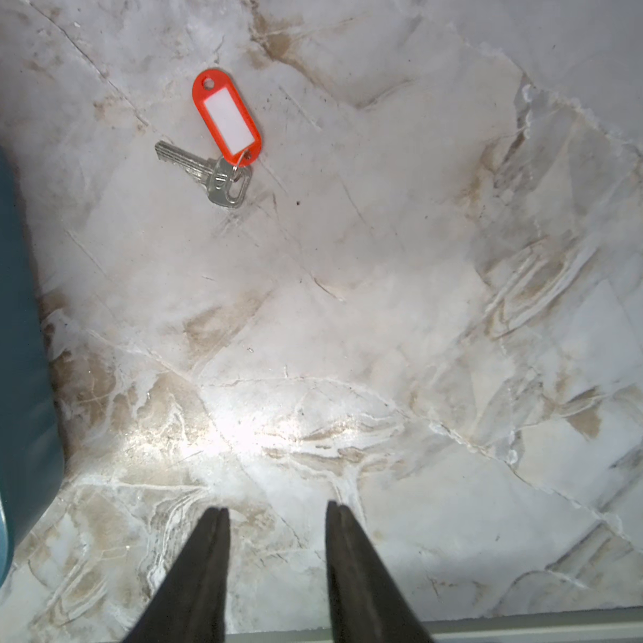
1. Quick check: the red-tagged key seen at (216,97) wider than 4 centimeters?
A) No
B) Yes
A) No
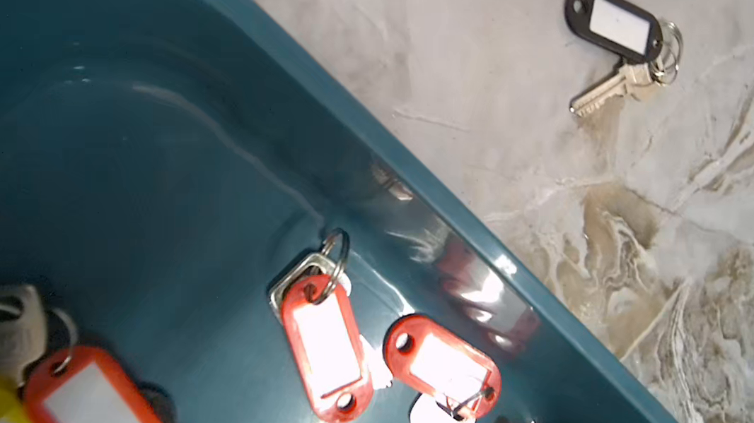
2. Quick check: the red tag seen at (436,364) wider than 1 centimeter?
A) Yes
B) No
A) Yes
